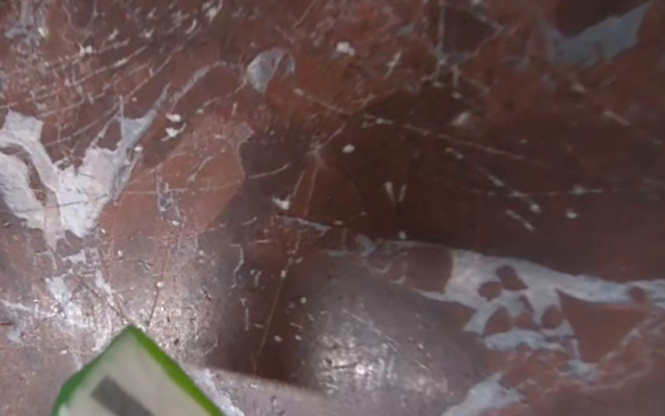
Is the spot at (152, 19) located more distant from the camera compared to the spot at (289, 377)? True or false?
false
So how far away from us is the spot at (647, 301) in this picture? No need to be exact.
roughly 15 cm
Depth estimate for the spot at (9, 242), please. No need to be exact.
roughly 15 cm
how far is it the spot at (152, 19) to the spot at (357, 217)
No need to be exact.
roughly 7 cm
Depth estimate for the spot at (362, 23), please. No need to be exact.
roughly 13 cm
